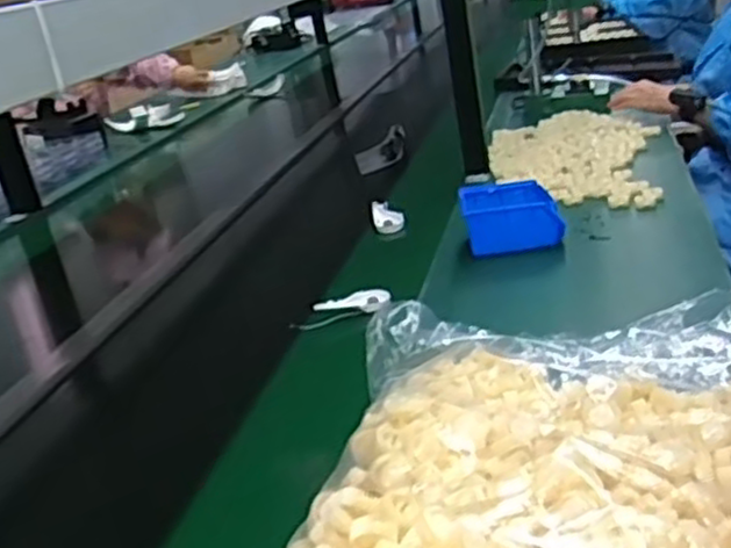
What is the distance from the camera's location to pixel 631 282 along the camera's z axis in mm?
1007

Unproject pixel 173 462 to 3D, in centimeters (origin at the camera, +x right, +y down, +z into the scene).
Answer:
(-34.9, 35.2, 166.3)

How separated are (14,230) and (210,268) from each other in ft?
2.356

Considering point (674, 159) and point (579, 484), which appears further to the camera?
point (674, 159)

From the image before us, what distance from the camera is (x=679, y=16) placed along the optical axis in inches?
99.64

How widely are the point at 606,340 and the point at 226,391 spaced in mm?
1040

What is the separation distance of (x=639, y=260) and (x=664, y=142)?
1.539 feet

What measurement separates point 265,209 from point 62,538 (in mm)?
1226

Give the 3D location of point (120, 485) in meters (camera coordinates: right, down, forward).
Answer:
(-0.435, 0.383, 1.633)

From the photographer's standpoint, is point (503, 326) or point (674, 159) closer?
point (503, 326)

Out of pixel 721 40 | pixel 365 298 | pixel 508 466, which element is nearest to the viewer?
pixel 508 466

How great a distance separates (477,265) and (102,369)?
1076 millimetres

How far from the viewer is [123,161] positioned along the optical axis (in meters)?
2.236

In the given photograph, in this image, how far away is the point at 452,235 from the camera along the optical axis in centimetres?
123.8

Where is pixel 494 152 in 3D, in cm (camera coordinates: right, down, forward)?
(25.5, -23.9, 158.8)

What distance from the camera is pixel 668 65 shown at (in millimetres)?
1988

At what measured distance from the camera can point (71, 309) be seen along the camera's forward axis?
1827 millimetres

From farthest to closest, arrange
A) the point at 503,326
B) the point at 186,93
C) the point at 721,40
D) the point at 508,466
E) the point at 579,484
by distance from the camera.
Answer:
1. the point at 186,93
2. the point at 721,40
3. the point at 503,326
4. the point at 508,466
5. the point at 579,484

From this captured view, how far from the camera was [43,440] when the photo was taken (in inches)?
62.60

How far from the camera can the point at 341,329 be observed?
3.458ft

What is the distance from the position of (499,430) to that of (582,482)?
0.120 m

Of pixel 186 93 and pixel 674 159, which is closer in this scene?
pixel 674 159

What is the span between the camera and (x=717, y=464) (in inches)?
23.22
